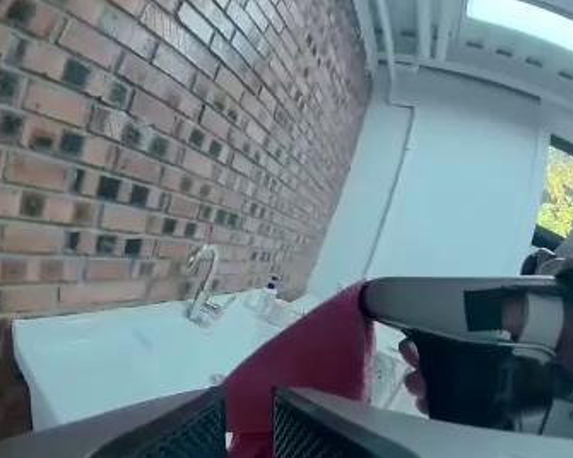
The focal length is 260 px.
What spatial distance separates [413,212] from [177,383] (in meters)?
1.81

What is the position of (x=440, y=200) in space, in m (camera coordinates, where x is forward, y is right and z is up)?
(1.741, 1.076, 0.218)

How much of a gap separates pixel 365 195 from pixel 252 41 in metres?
1.44

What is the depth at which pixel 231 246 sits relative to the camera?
3.003ft

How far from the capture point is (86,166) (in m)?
0.39

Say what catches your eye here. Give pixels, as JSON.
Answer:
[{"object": "cloth", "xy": [298, 358]}]

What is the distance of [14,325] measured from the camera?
0.30 m

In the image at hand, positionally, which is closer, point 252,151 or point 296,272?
point 252,151

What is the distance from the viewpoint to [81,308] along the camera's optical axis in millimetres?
439

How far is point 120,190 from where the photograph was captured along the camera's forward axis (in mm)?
472

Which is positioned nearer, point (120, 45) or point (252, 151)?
point (120, 45)

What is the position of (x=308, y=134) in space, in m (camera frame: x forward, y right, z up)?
(1.191, 0.107, 0.437)

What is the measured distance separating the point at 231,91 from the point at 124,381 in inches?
29.82

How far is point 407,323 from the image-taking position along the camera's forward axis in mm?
131

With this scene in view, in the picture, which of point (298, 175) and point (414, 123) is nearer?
point (298, 175)

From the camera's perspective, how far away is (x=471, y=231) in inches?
64.86

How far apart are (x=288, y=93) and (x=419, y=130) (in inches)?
52.57

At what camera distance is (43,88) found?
28.6 centimetres
